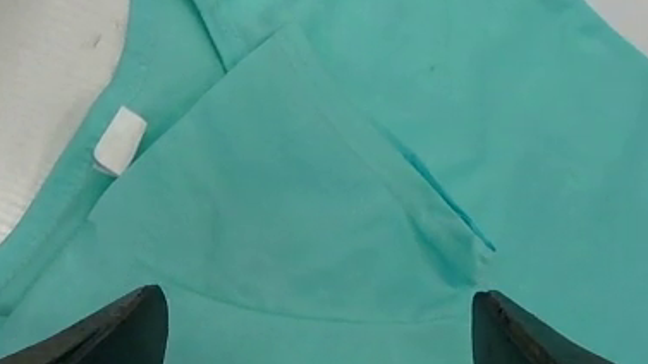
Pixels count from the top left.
Would a sideways shift to the camera's left take the gripper toward or away from the small white label at (119, 143)?
toward
The small white label at (119, 143) would fall on which page of a book spread, left or right, if the image is printed as-is?
left
